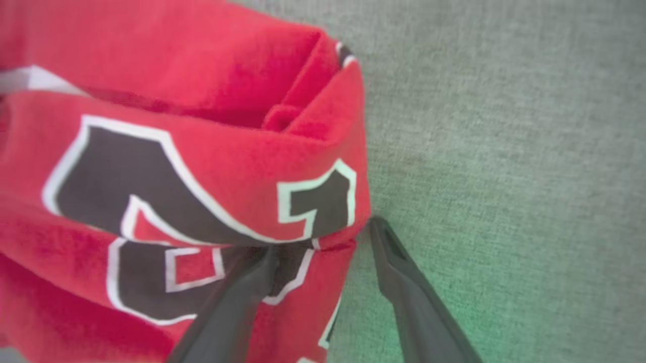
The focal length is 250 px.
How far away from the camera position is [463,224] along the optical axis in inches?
3.34

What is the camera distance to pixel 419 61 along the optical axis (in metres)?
0.08

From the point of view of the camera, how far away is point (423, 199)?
0.282 ft

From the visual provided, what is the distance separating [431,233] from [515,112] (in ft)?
0.16

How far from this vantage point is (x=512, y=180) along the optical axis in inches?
3.20

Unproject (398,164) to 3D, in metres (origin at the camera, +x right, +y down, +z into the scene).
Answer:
(0.026, -0.006, 0.086)

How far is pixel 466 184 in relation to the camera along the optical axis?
8.4cm

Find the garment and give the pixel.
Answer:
(202, 152)

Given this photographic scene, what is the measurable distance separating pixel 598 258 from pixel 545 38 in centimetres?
7.5

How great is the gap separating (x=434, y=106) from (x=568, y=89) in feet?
0.14

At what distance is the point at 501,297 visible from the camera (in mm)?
85

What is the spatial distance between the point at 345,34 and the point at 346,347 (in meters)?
0.12

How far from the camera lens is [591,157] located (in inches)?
3.04

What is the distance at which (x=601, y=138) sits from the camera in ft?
0.25

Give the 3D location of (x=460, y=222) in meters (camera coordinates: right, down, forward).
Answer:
(0.047, 0.014, 0.085)
